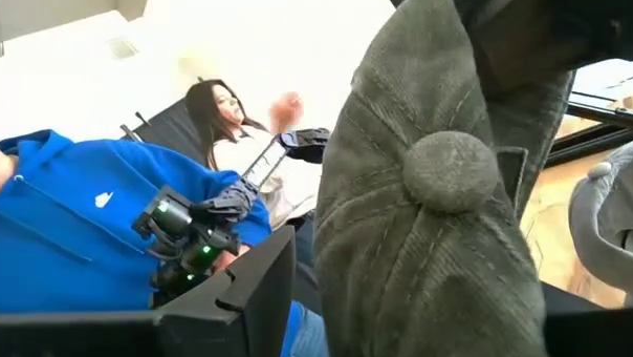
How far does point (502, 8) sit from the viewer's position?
0.11 meters

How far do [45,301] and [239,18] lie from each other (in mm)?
2800

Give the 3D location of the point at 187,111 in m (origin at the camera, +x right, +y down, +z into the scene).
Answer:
(-0.796, -0.410, 2.108)

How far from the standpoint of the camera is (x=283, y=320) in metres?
0.09

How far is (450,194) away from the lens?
7.4 cm

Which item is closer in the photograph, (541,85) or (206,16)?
(541,85)

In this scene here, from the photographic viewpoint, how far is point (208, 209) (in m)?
0.55

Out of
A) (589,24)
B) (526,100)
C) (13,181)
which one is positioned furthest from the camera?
(13,181)

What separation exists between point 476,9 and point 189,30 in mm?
3436

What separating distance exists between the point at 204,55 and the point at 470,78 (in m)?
3.35

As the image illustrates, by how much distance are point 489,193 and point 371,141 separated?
34 millimetres

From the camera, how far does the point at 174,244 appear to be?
1.803ft

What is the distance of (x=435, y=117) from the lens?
0.09 meters

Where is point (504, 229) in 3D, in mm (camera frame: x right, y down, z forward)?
(40, 11, 71)

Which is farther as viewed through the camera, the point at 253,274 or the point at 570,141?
the point at 570,141

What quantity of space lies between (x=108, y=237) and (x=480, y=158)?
74.3 centimetres

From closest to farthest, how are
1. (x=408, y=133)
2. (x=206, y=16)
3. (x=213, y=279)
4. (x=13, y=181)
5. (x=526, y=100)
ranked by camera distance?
(x=213, y=279) < (x=408, y=133) < (x=526, y=100) < (x=13, y=181) < (x=206, y=16)

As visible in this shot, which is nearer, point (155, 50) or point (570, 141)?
point (570, 141)

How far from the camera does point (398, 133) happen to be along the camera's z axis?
0.297 ft

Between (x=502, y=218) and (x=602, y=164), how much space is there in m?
0.28

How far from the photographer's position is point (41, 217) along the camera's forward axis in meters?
0.63

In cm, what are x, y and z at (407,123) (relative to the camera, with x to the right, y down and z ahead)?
(2.4, -1.5, 9.0)

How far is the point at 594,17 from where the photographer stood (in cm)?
10.8
